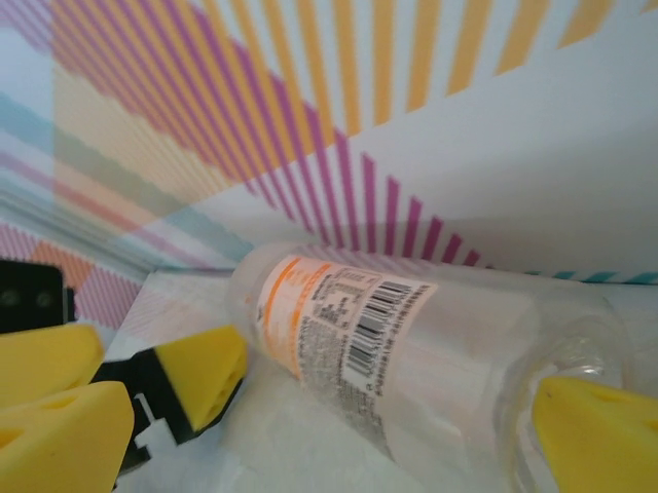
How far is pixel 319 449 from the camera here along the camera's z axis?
0.178 metres

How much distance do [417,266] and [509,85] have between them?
0.176 ft

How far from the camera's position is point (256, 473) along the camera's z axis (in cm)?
20.2

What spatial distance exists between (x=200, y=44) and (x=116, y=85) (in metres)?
0.061

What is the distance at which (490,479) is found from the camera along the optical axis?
8.0 centimetres

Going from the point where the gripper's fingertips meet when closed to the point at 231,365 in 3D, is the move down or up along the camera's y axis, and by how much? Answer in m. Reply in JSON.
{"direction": "down", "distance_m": 0.033}

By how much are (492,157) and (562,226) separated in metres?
0.033

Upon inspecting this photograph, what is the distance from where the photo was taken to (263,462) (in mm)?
203

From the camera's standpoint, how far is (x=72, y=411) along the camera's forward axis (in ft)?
0.244

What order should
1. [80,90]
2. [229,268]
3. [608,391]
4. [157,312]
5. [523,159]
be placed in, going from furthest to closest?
1. [157,312]
2. [229,268]
3. [80,90]
4. [523,159]
5. [608,391]

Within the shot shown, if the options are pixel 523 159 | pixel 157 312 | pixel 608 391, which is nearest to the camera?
pixel 608 391

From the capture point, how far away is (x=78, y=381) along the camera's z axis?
13.3cm

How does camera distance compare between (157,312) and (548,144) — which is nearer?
(548,144)

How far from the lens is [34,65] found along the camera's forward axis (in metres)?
0.166

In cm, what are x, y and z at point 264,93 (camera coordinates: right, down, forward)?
(-1.8, -4.6, 12.1)

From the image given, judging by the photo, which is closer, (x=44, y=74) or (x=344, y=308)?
(x=344, y=308)

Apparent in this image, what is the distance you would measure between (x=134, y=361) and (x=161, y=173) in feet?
0.393

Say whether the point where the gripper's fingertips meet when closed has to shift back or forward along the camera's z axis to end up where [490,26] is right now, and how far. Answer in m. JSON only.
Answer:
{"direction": "back", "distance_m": 0.019}

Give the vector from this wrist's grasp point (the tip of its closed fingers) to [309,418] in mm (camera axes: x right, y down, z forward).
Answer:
(-8, 46, 99)

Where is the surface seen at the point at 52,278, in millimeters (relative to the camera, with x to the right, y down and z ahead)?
(-156, 18, 230)

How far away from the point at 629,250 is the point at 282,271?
112 mm

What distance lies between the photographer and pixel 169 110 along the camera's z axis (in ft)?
0.507

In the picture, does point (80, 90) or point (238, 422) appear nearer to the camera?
point (80, 90)

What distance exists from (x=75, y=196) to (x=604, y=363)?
44.6 centimetres

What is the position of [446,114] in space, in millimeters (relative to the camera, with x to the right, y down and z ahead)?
(30, -33, 98)

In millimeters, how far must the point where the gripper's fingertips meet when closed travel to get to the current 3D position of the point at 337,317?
28

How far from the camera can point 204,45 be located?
112mm
